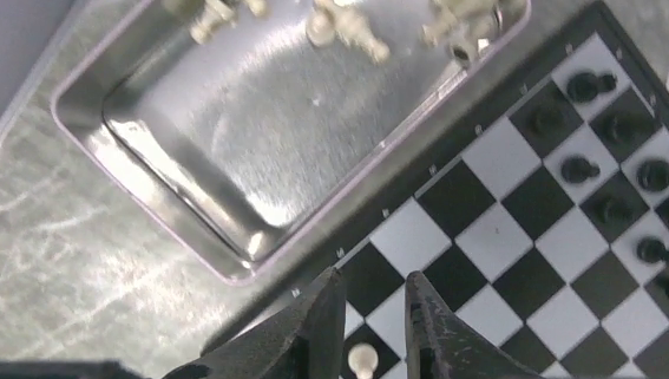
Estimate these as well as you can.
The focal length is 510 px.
Q1. how far away is the spot at pixel column 546, row 139 from the camera in this shot
Report lengths in m.
A1. about 0.261 meters

Q2. depth of the spot at pixel column 472, row 58
Report lengths in m.
A2. about 0.259 meters

Q3. Need depth of the spot at pixel column 162, row 332 from the camera. Report lengths in m.
A3. about 0.291 meters

Q4. At what distance from the camera does the spot at pixel column 519, row 254 appear? Report lengths in m.
A4. about 0.267 meters

